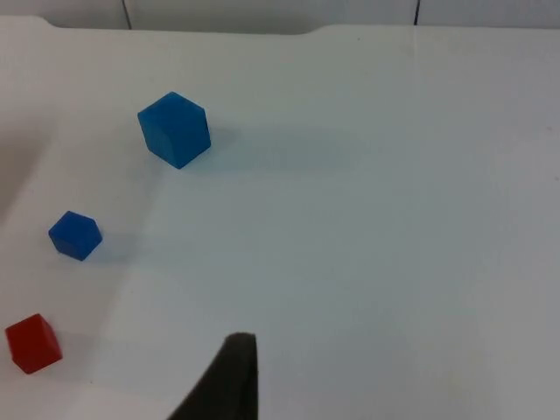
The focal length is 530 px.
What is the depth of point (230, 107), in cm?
62.2
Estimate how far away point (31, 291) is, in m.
0.467
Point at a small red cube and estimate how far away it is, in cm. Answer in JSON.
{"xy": [34, 344], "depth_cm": 40.4}
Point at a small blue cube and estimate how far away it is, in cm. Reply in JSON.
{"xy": [75, 234], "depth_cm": 47.4}
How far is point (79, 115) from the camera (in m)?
0.620
